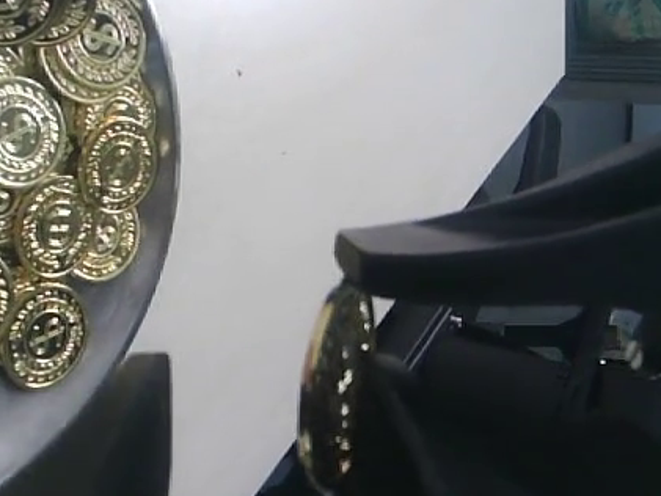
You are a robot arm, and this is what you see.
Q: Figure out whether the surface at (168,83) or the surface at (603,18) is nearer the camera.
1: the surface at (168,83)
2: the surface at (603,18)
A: 1
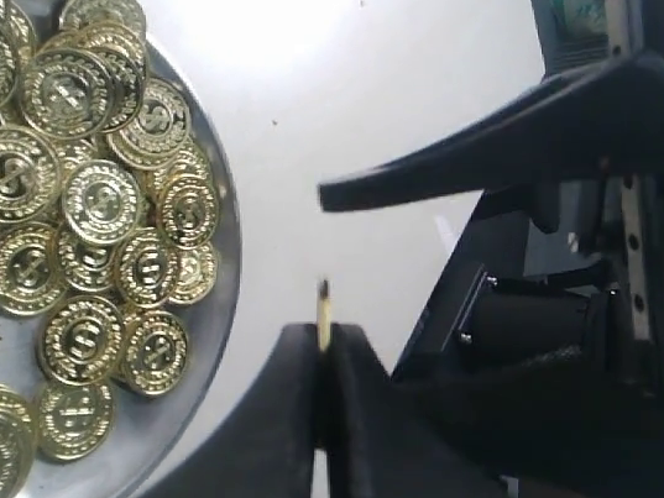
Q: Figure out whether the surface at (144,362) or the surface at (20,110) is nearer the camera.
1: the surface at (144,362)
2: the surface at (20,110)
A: 2
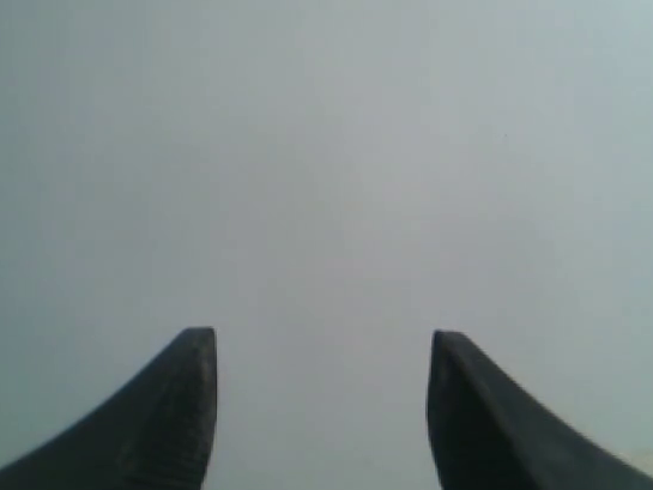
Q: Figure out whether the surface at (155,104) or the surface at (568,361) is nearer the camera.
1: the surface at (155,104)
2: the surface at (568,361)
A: 1
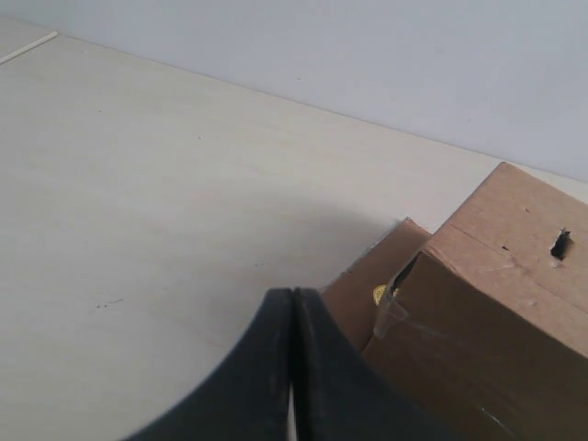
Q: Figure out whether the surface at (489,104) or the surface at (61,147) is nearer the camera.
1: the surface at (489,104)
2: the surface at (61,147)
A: 2
